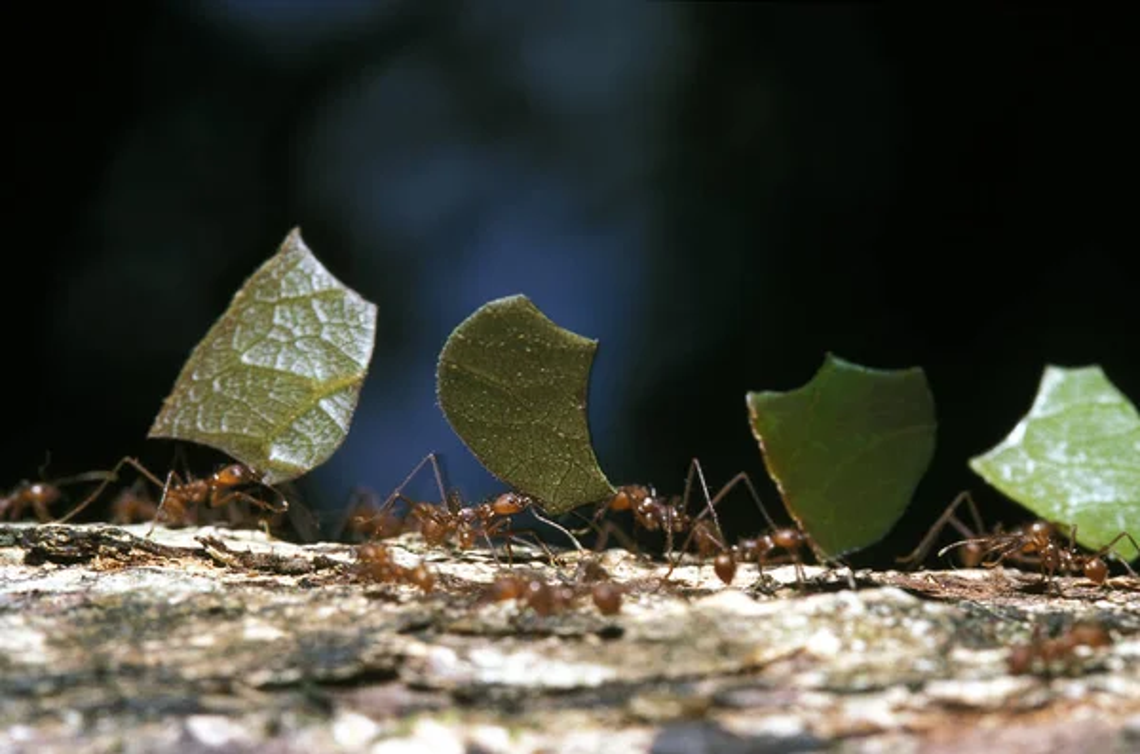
Input: How much jaw opening does the green leaf fragment at (x=276, y=369) require? Answer in a sentence.
Output: I'd estimate 12 millimeters.
Input: distance camera the green leaf fragment at (x=276, y=369)
Tell me briefly.
Output: About 94 millimeters from the camera.
Input: Estimate the actual length of the ant at (x=190, y=490). Tell me briefly.
Output: Probably 15 millimeters.
